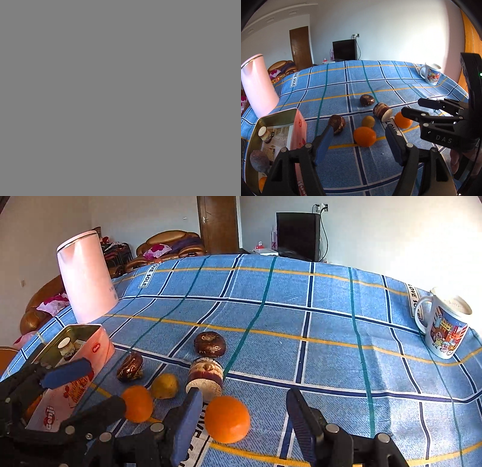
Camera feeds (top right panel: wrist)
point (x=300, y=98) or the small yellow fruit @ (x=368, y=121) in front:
small yellow fruit @ (x=368, y=121)
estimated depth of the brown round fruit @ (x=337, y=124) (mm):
159
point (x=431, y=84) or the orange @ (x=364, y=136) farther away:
point (x=431, y=84)
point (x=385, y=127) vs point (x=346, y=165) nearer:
point (x=346, y=165)
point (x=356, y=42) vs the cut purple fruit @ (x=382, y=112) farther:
point (x=356, y=42)
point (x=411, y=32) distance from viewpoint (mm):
758
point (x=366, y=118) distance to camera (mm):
173
